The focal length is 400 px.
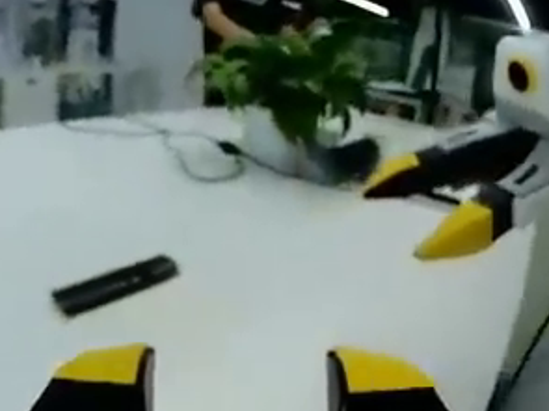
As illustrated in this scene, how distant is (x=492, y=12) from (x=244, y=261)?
3.959 meters

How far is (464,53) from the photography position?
3549 mm

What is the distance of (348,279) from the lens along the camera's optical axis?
19.07 inches

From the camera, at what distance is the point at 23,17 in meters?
2.713

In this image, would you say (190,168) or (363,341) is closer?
(363,341)

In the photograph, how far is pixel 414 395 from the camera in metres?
0.081

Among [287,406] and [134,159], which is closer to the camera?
[287,406]

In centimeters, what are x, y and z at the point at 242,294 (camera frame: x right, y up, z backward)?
(-3.4, -10.1, -43.4)

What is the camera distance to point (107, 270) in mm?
434

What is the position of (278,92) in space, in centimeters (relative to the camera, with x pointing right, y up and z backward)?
(0.9, 22.1, -75.3)

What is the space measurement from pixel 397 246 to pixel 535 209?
371mm

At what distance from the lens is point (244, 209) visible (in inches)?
25.50

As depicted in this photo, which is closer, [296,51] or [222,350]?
[222,350]

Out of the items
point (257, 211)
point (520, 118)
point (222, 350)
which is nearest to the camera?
point (520, 118)

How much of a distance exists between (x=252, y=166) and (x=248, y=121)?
0.400 ft

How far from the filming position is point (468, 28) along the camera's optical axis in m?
3.445

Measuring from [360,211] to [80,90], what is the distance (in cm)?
256.2

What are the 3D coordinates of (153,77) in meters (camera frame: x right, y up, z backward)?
(-0.980, 1.029, -2.975)

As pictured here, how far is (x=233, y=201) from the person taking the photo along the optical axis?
2.189 feet

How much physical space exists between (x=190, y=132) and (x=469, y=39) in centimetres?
362.5

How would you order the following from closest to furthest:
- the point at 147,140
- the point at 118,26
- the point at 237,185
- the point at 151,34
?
the point at 237,185
the point at 147,140
the point at 151,34
the point at 118,26

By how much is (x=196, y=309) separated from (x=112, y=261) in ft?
0.440

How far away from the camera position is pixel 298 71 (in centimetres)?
73.8
